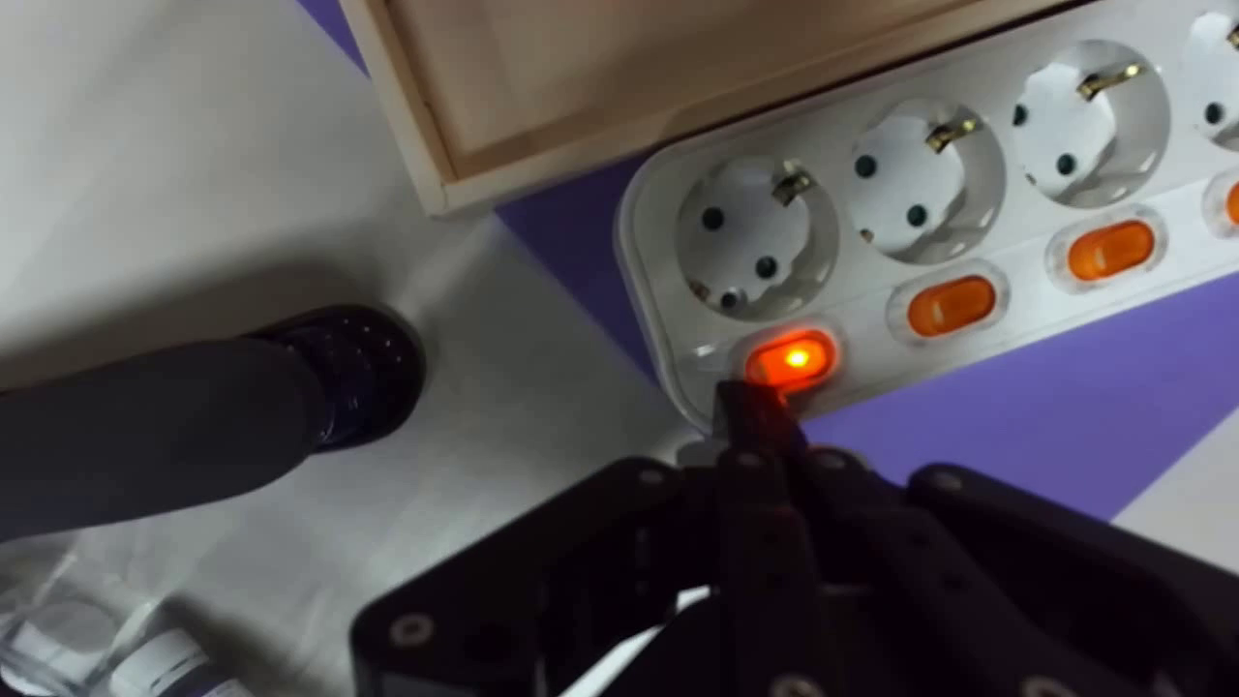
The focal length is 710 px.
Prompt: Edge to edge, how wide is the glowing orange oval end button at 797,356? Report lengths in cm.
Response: That'd be about 1.3 cm.

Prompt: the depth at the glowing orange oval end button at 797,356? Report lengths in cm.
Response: Looks like 17.1 cm.

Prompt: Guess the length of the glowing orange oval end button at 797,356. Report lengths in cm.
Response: I'd say 2.3 cm.

